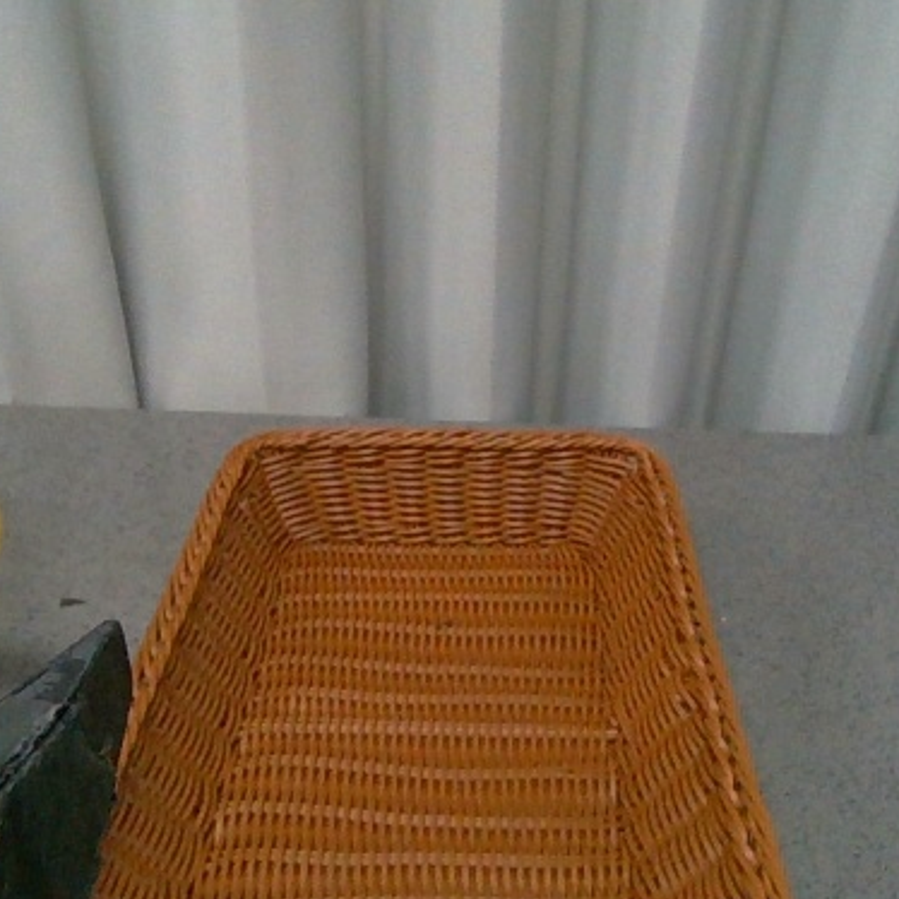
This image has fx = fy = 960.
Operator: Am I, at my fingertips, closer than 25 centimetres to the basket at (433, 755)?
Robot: no
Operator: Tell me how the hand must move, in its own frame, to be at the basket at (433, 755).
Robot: left by 0.6 centimetres, then down by 26.5 centimetres, then forward by 21.8 centimetres
